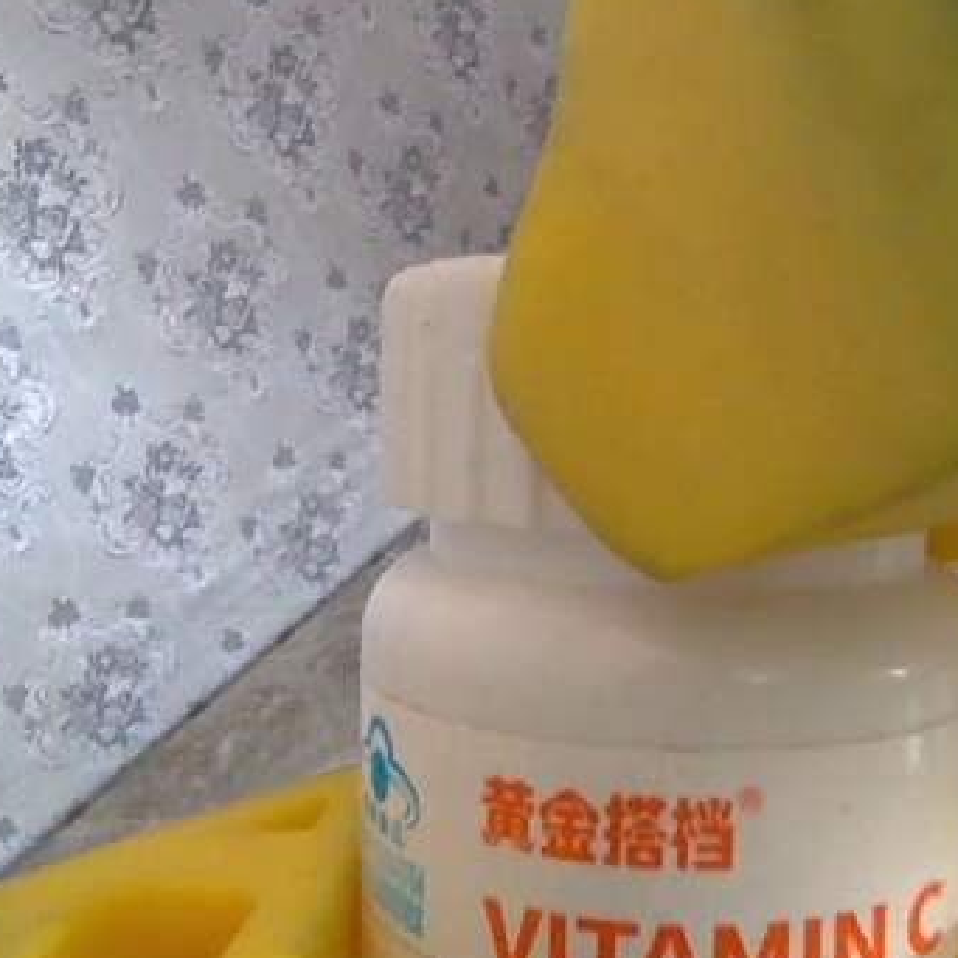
[request] how far away is the white bottle at 675,866 from the camera in this shot
[reply] 6.2 cm
